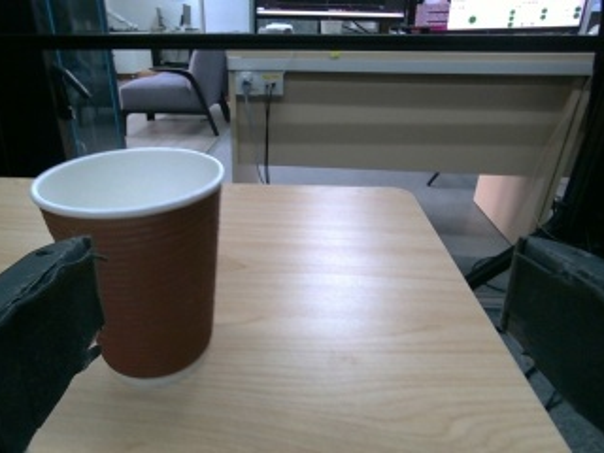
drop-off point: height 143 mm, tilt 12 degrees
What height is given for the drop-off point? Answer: 143 mm
Taking depth into account, what's the distance between the spot at [229, 272] and the paper cup near [134, 267]? Answer: 14.9 cm
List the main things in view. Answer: Paper cup, wooden table, gripper fingers, desk, grey chair, power cables, screens.
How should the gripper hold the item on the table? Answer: Gently by the sides, without crushing it.
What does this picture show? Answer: A brown paper cup with a white rim stands on a light wooden table between two dark gripper fingers, with a desk and a grey chair in the background.
